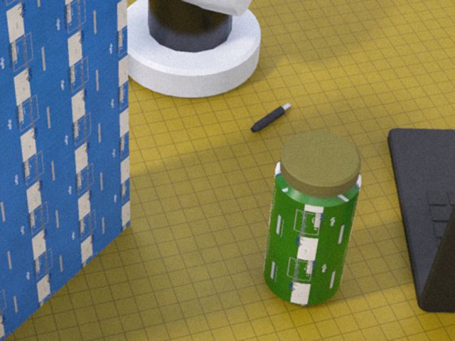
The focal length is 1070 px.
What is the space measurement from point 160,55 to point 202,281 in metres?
0.253

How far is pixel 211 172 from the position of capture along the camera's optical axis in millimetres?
957

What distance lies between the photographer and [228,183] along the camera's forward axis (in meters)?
0.948

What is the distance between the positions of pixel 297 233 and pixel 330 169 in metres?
0.058

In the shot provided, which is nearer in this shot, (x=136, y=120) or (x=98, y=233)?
(x=98, y=233)

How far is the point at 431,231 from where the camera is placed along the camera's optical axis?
2.966ft

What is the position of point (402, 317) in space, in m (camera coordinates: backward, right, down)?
(-0.852, 0.140, 0.117)

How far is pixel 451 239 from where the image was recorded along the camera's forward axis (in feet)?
2.543

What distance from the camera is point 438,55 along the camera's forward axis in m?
1.096

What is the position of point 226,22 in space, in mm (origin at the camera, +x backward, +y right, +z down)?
(-1021, -1, -142)

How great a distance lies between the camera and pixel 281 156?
2.546ft

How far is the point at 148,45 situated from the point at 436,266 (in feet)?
1.235

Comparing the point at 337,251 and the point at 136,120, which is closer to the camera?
the point at 337,251

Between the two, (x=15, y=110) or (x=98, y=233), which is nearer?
(x=15, y=110)

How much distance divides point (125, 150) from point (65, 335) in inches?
5.95

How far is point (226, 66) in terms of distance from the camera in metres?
1.013

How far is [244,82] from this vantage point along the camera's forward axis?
1049mm
